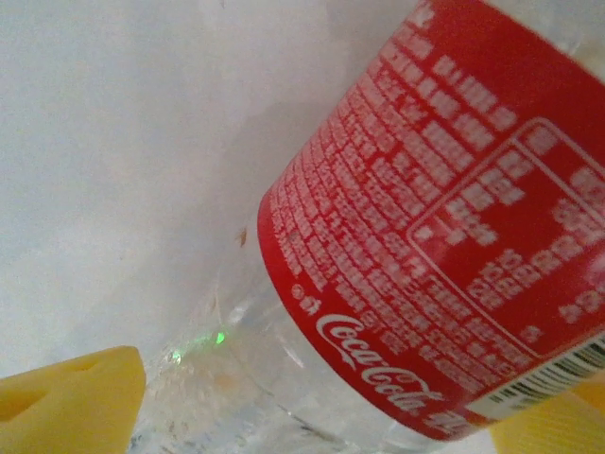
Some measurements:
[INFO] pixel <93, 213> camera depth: 12.1 cm
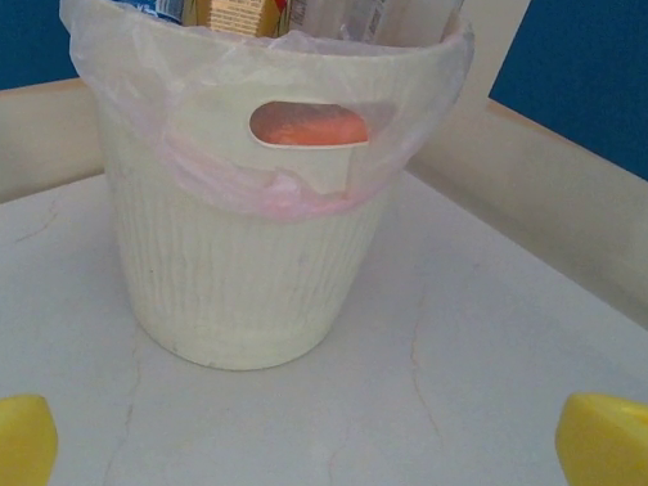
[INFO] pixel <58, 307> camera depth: 45.8 cm
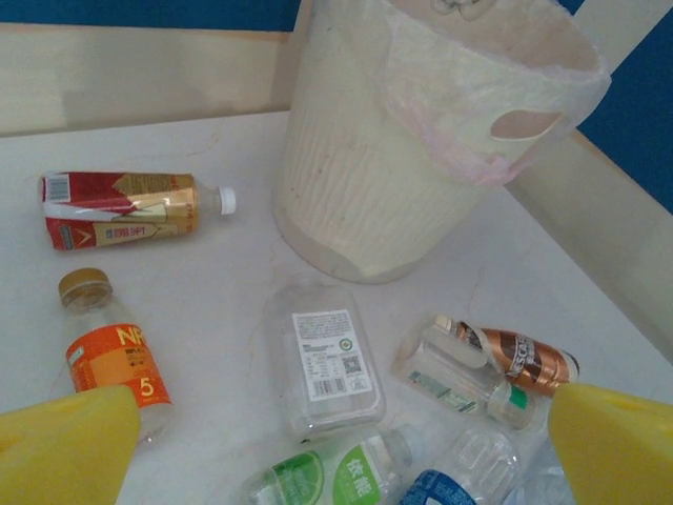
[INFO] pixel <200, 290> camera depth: 43.3 cm
